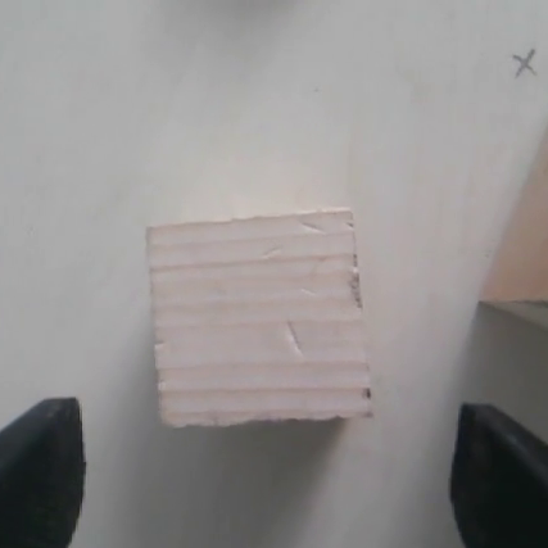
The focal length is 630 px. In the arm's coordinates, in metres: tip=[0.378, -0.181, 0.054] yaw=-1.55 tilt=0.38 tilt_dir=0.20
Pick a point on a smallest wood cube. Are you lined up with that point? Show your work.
Smallest wood cube: pixel (258, 300)
Going straight down, the gripper lands at: (283, 420)
Offset right in the image ≈ -0.005 m
Offset up in the image ≈ 0.027 m
Image right, in the arm's axes = (cos(yaw), sin(yaw)) = (cos(-1.55), sin(-1.55)) = (0.021, -1.000)
Image up, in the arm's axes = (-sin(yaw), cos(yaw)) = (1.000, 0.021)
Move = offset right × image right + offset up × image up = -0.005 × (0.021, -1.000) + 0.027 × (1.000, 0.021) = (0.027, 0.006) m
Target = tip + move = (0.378, -0.181) + (0.027, 0.006) = (0.405, -0.175) m
Distance to move = √(0.027² + 0.006²) = 0.028 m
Lined up (within 0.02 m)? 0.028 ≥ 0.02, so no
